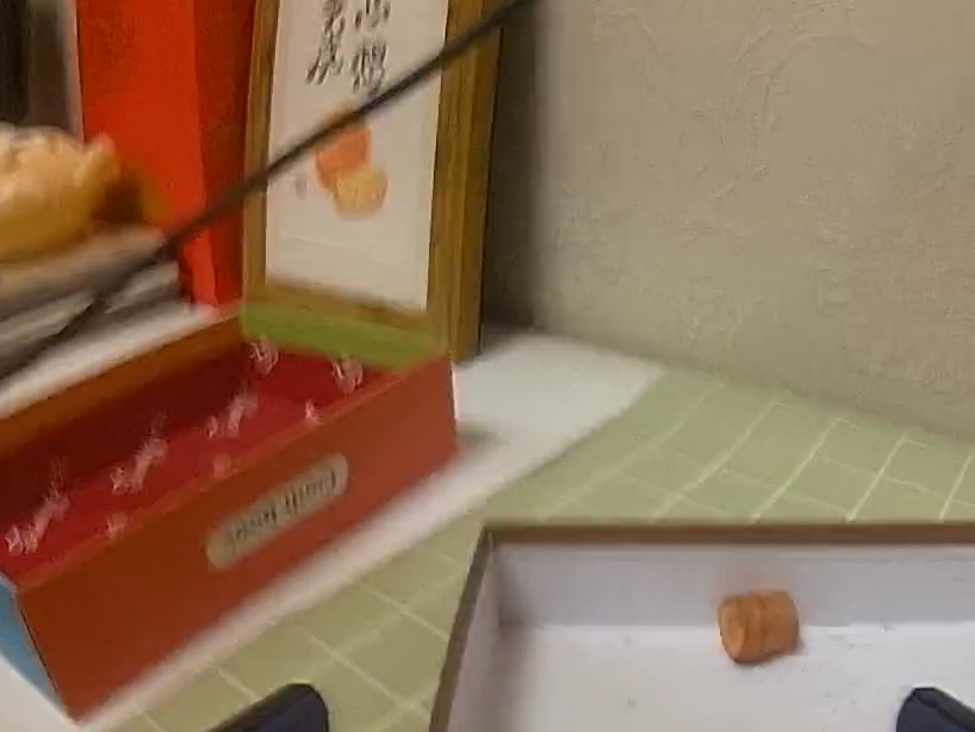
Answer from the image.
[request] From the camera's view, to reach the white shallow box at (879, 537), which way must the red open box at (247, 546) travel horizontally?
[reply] right
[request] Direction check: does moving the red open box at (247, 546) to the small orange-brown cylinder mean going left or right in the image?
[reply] right
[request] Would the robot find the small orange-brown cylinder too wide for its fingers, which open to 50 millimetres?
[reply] no
